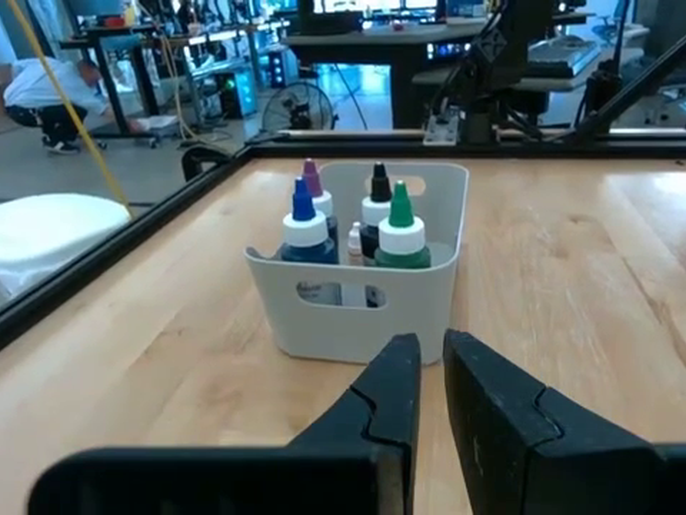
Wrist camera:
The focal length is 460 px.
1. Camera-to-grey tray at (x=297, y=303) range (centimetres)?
about 29.4cm
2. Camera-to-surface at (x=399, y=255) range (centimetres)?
about 26.8cm
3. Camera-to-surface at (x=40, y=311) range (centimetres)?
about 41.0cm
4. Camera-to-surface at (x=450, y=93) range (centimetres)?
about 69.3cm
